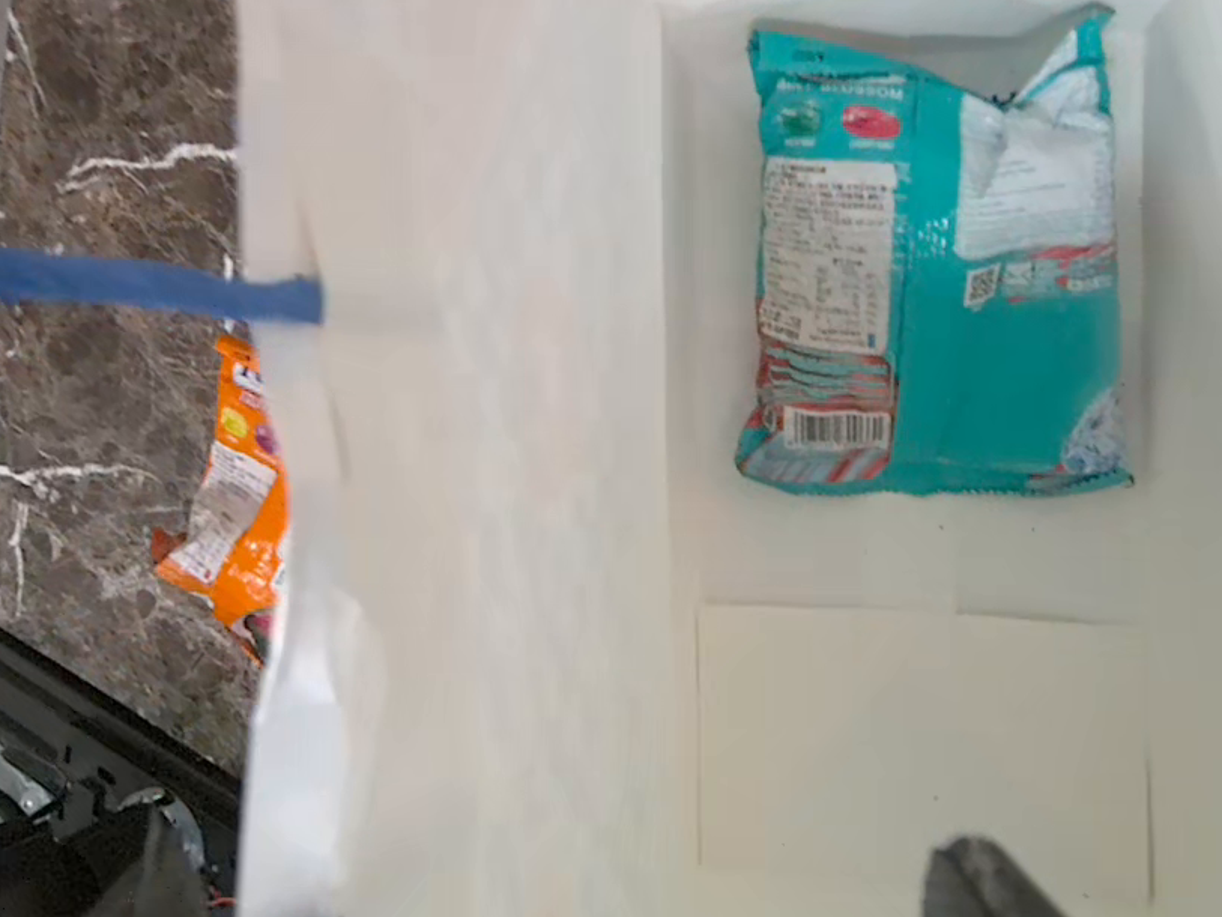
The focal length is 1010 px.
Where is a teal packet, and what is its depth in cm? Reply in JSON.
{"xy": [938, 316], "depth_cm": 32.4}
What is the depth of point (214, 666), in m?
0.558
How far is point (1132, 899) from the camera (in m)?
0.337
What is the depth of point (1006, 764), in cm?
35.3
